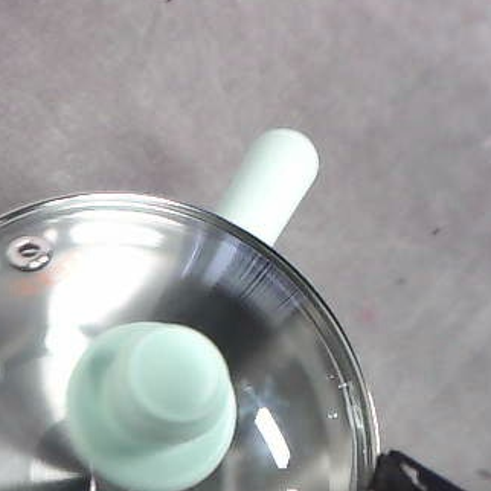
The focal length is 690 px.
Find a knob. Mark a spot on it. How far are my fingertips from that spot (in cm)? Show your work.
Where the fingertips would meet: at (160, 476), depth ≈ 12.3 cm
Knob: at (151, 406), depth ≈ 17.1 cm
Forward = object depth − fingertip depth = 17.1 − 12.3 = 4.8 cm
Right of the fingertips ≈ -0.2 cm
Down from the fingertips ≈ -0.6 cm
Straight-line distance = √(forward² + right² + down²) = √(4.8² + (-0.2)² + (-0.6)²) = 4.8 cm
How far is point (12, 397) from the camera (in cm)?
21.3
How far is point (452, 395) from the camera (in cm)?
41.7
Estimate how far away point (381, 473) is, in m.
0.12
